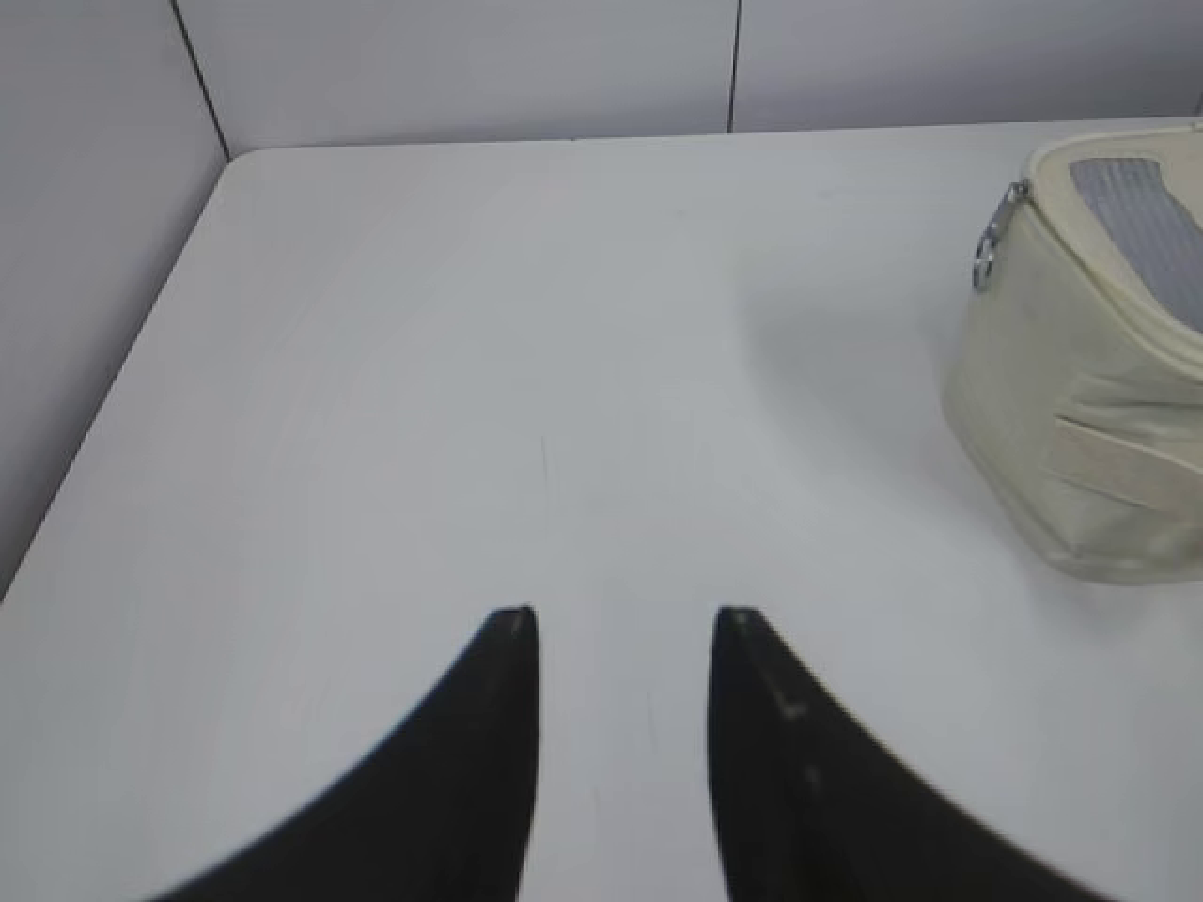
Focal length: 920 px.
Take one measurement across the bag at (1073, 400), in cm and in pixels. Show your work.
Physical span ~ 18.9 cm
Edge pixels: (1073, 139), (1073, 575)
Apparent span = 575 - 139 = 436 px
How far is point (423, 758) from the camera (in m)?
0.08
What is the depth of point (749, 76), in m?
0.72
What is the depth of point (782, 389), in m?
0.52
